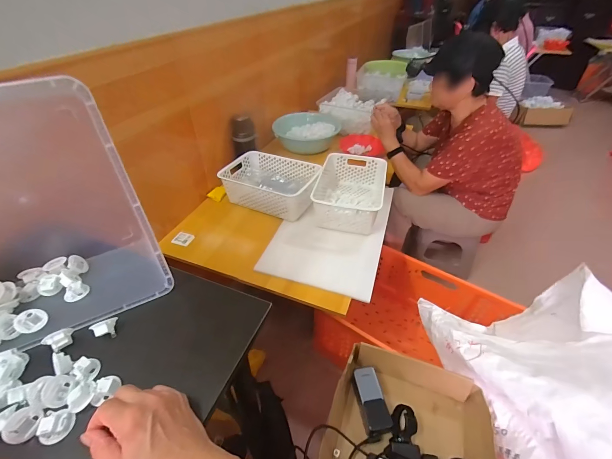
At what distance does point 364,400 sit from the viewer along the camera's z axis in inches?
25.63

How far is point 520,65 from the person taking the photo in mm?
1568

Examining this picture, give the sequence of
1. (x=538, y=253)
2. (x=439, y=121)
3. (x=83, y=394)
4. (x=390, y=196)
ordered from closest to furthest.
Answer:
(x=83, y=394)
(x=390, y=196)
(x=439, y=121)
(x=538, y=253)

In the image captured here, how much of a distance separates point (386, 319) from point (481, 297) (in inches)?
14.22

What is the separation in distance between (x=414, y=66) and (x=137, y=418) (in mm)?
1120

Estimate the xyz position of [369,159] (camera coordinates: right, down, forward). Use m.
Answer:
(0.221, -0.242, 1.037)

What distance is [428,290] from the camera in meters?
1.11

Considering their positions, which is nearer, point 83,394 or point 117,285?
point 83,394

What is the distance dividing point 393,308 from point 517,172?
68.0cm

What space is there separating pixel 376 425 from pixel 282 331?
19.16 inches

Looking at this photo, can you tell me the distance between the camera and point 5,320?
1.286ft

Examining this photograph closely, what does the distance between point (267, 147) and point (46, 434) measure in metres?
1.13

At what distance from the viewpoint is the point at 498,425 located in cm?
66.2

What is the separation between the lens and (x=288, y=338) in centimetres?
104.9

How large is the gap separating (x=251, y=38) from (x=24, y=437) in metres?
1.16

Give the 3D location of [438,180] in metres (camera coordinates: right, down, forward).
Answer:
(0.466, -0.171, 1.047)

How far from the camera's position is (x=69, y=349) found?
0.38 metres

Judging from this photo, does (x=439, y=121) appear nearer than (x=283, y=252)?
No

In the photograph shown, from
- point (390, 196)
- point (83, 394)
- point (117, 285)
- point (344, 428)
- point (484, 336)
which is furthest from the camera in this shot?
point (390, 196)

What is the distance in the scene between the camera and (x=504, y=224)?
177.9 centimetres

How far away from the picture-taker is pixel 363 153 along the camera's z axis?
129.7 centimetres

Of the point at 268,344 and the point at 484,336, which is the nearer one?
the point at 484,336

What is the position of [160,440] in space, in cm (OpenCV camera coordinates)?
(-13.4, 19.3, 27.4)
